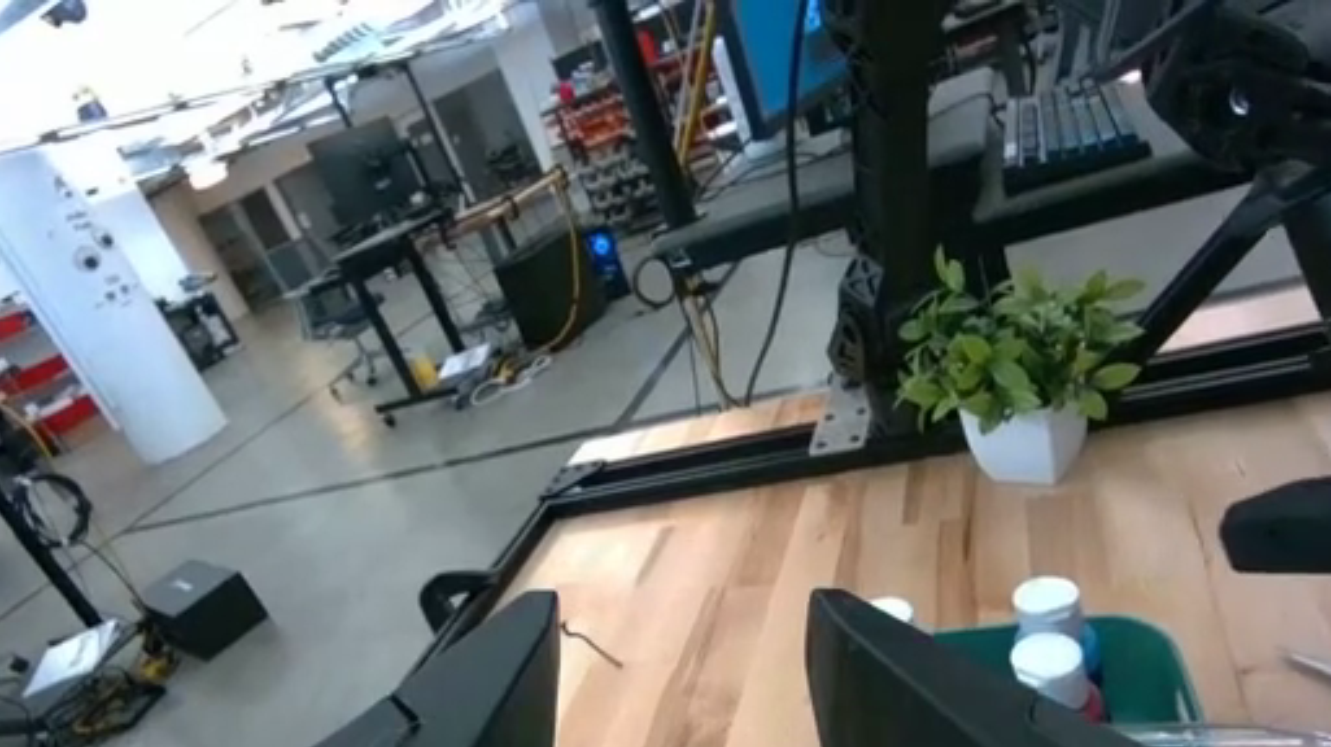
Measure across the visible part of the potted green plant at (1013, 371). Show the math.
Real span ≈ 13.8 cm
Edge pixels: (908, 356), (1121, 387)
Apparent span = √((1121 - 908)² + (387 - 356)²) = 215 px
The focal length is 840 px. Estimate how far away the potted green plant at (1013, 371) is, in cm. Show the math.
Distance = focal length · real span / apparent span = 840 · 13.8 / 215 = 53.9 cm
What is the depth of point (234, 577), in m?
3.144
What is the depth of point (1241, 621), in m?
0.442
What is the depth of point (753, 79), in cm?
92.9
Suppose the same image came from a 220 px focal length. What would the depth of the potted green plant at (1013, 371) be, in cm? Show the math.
Distance = focal length · real span / apparent span = 220 · 13.8 / 215 = 14.1 cm
